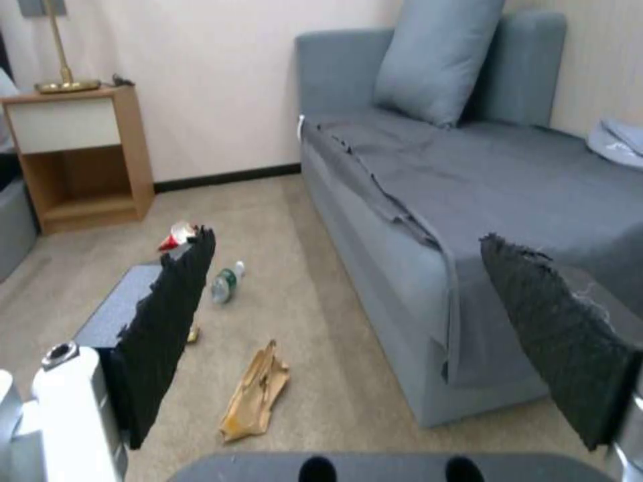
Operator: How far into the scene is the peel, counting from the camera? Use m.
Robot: 0.687 metres
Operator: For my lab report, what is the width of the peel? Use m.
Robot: 0.084 metres
